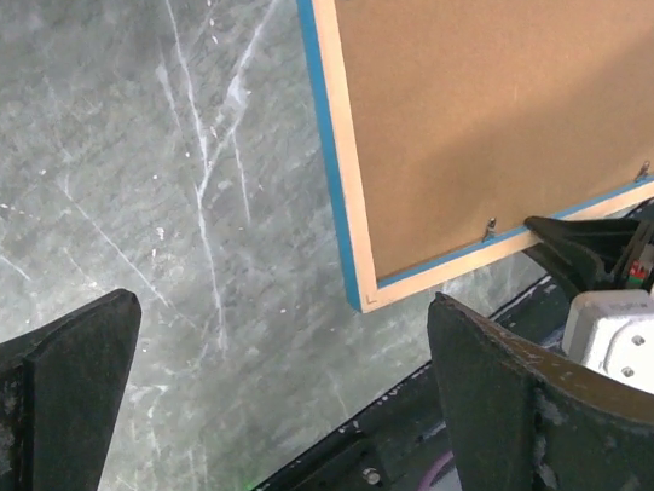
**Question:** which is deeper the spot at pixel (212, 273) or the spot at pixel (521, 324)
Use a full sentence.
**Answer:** Between the spot at pixel (212, 273) and the spot at pixel (521, 324), the more distant from the lens is the spot at pixel (521, 324).

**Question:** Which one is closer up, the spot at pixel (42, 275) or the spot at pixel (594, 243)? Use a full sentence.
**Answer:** Comparing the spot at pixel (42, 275) and the spot at pixel (594, 243), the smaller distance from the camera belongs to the spot at pixel (42, 275).

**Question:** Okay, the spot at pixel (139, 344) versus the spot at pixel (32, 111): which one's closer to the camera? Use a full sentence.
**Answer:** Weighing the spot at pixel (139, 344) against the spot at pixel (32, 111) for camera distance, the nearer is the spot at pixel (32, 111).

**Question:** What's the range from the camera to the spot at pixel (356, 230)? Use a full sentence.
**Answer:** The camera sees the spot at pixel (356, 230) at a depth of 35.1 centimeters.

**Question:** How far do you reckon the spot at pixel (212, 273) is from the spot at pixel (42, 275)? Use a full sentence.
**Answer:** The direct distance between the spot at pixel (212, 273) and the spot at pixel (42, 275) works out to 9.8 centimeters.

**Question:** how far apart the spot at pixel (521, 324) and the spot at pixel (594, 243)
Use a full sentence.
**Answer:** The 3D distance between the spot at pixel (521, 324) and the spot at pixel (594, 243) comes to 11.9 centimeters.

